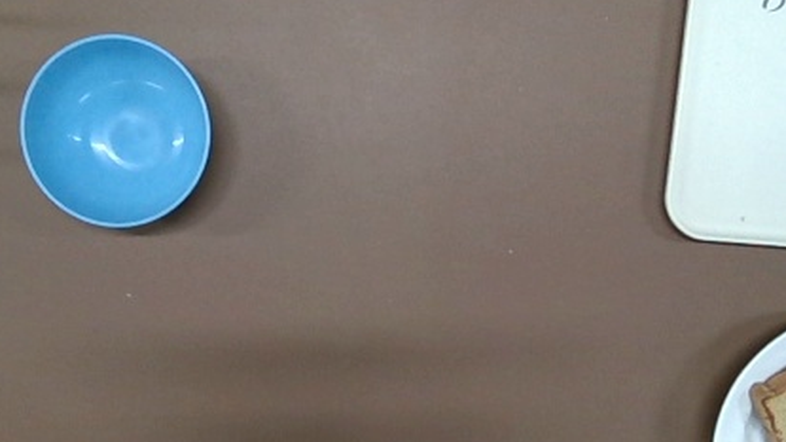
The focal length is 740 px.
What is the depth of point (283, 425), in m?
0.593
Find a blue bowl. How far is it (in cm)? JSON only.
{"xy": [116, 124], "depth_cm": 56.3}
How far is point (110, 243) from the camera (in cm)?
58.1
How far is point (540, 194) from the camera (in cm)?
57.5
